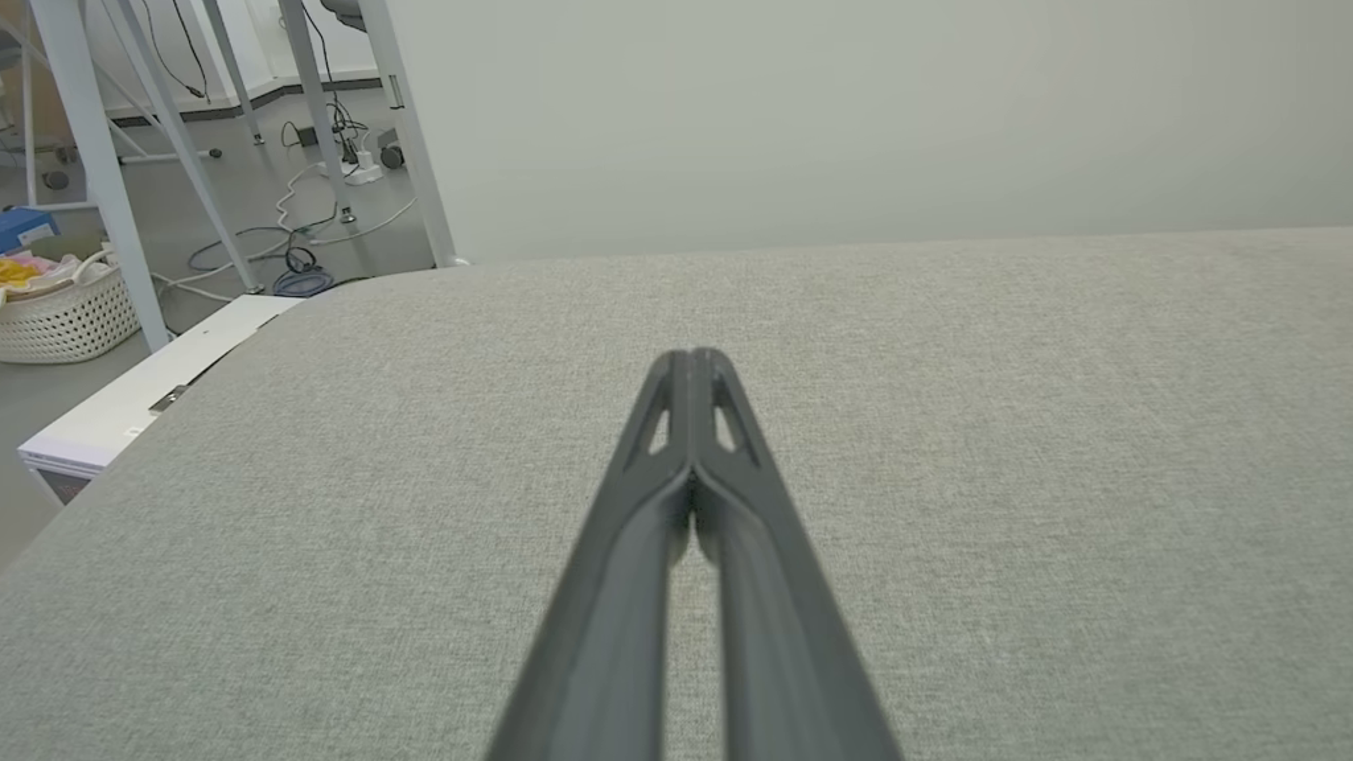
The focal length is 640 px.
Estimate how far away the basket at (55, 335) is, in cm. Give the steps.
Physical size ≈ 13.5 cm
Endpoints: (37, 292), (67, 362)
Size in the image = √((67 − 37)² + (362 − 292)²) = 76 px
Depth = focal length × physical size / size in the image = 640 × 13.5 / 76 = 113.7 cm
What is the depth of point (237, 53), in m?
2.502
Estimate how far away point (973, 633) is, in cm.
21.3
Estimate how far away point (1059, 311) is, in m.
0.361
